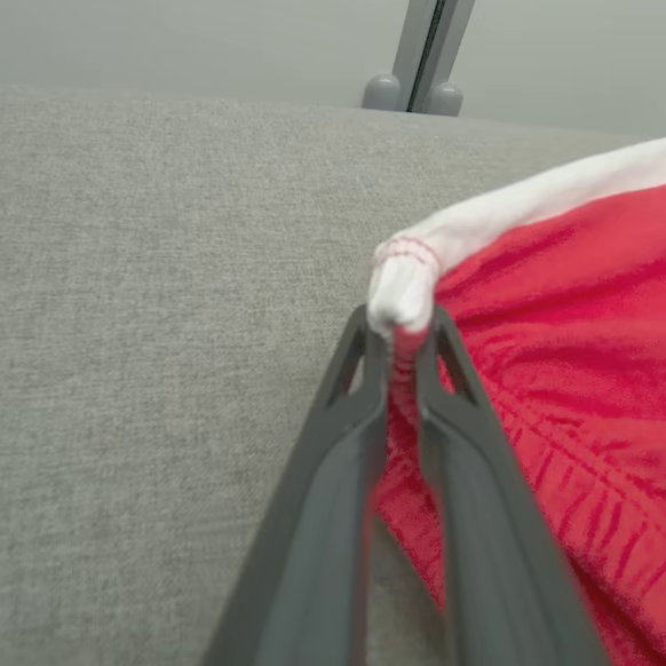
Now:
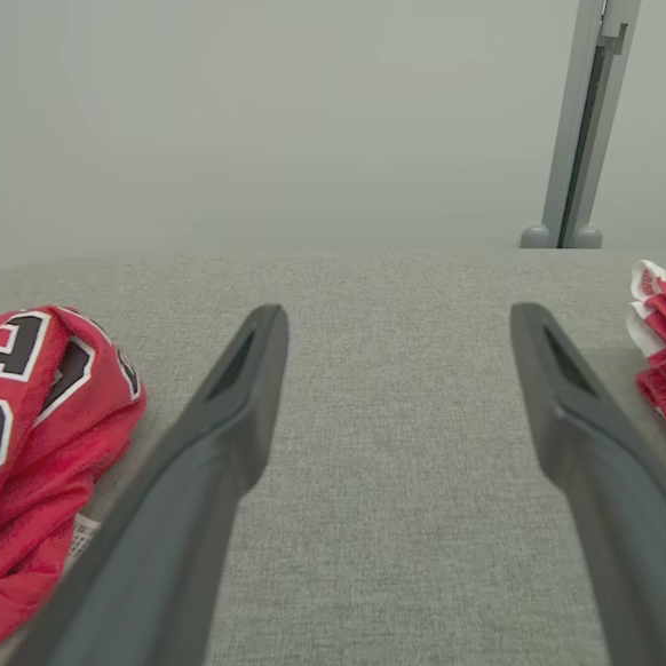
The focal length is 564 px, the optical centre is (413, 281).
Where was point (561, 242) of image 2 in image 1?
[412, 99]
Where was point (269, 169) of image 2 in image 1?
out of view
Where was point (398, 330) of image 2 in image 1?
[129, 275]
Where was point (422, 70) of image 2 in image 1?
out of view
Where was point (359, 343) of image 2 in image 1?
[30, 313]
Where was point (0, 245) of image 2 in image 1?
out of view
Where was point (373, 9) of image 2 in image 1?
out of view
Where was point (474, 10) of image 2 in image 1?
out of view
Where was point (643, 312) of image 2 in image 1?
moved
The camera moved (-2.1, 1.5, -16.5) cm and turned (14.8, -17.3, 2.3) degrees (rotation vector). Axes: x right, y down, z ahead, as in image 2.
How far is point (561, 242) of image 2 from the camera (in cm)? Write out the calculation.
Same point in image 1: (412, 99)
Lens distortion: small
With the camera's turn undone = (412, 99) rotated by (-14.8, 17.3, -2.3) degrees = (580, 244)
Disparity in x = 580 - 561 = 19 px
Pixels from centre = 580 - 413 = 167 px
Depth = (focal length * move right - pixels from centre * move ahead) / disparity = (564 * (-2.1) - 167 * (-16.5)) / 19 = (-1184.4 - (-2755.5)) / 19 = 1571.1 / 19 = 82.7 cm
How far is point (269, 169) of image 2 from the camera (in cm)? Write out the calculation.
Same point in image 1: out of view, so can't triangulate
Estimated depth ≈ 73.1 cm
